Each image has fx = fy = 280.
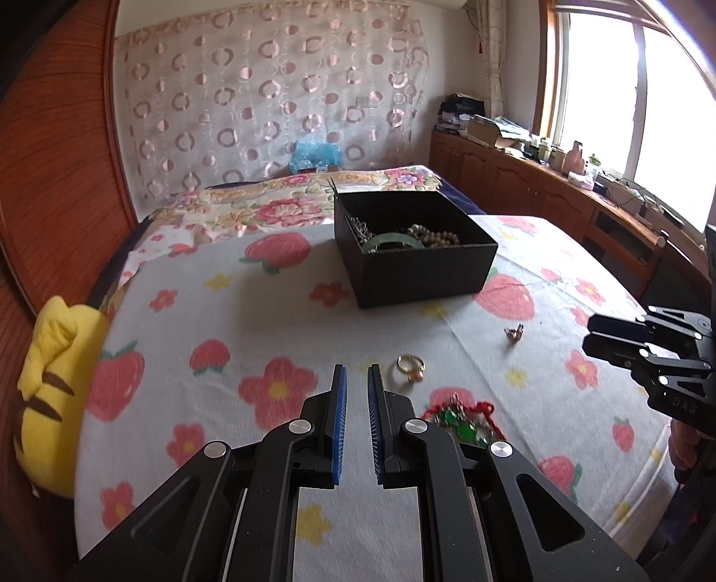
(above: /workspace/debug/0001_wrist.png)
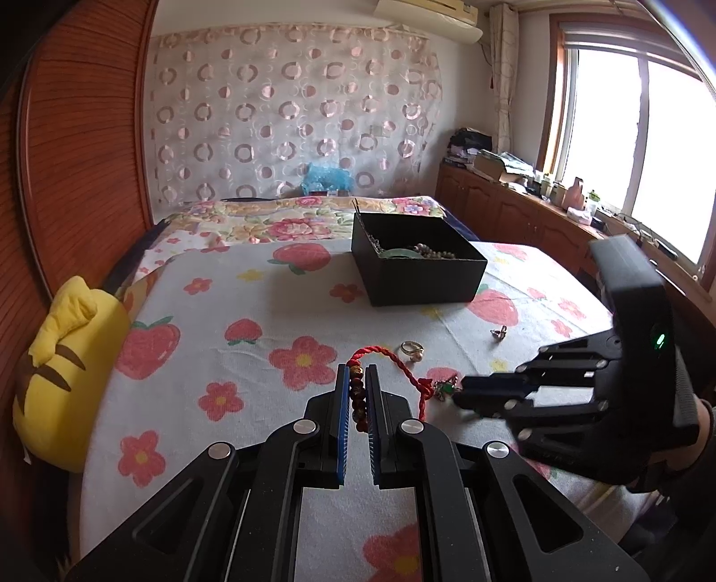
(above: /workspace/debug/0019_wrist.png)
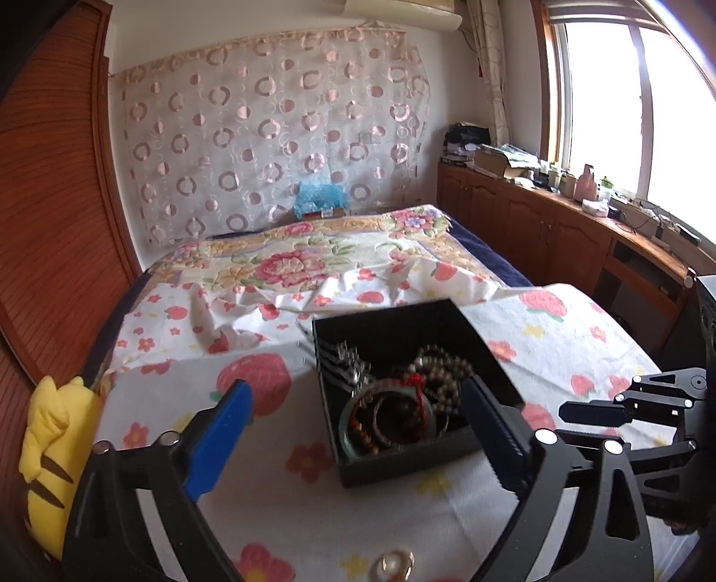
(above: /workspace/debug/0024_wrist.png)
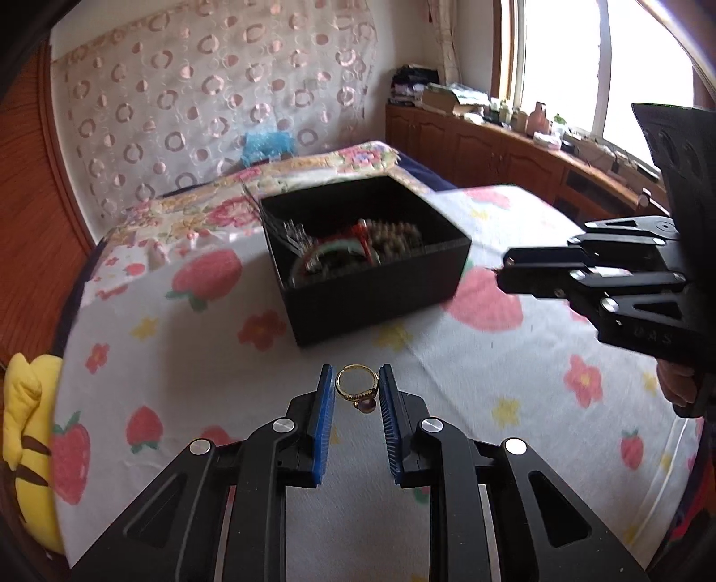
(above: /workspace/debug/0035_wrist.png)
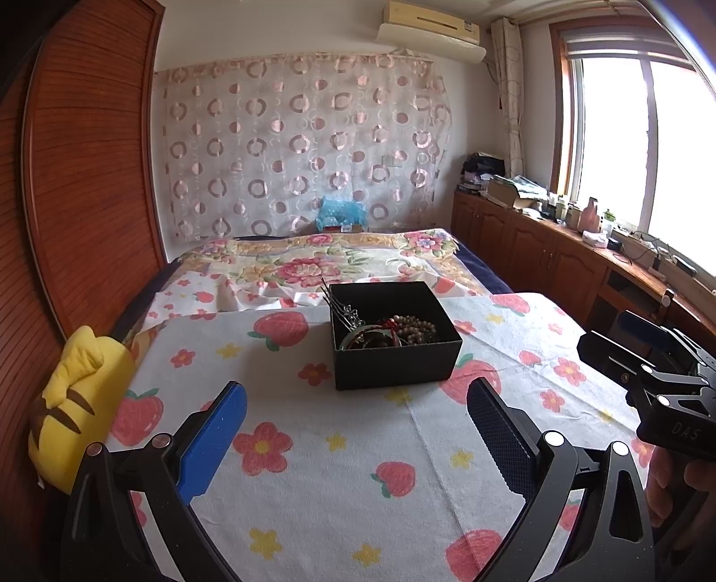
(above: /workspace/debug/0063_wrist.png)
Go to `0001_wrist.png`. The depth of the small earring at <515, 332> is 21.8 centimetres.
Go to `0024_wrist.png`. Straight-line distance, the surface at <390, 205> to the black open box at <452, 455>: 210.6 centimetres.
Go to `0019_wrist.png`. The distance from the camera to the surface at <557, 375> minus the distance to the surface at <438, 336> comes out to -10.6 centimetres.
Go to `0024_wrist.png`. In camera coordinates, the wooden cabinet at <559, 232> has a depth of 110.5 centimetres.
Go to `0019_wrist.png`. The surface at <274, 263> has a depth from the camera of 34.1 centimetres.
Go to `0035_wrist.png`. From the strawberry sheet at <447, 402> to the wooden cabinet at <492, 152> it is 155.6 centimetres.
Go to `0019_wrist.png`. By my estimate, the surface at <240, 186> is 185.3 centimetres from the camera.
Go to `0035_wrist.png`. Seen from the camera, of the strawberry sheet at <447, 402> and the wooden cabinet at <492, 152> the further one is the wooden cabinet.
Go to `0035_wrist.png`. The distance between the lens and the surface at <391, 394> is 9.7 centimetres.
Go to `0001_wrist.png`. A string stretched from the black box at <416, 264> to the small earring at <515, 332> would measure 11.0 centimetres.
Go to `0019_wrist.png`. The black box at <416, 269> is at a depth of 26.5 centimetres.
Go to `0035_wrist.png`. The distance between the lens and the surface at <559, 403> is 14.5 centimetres.
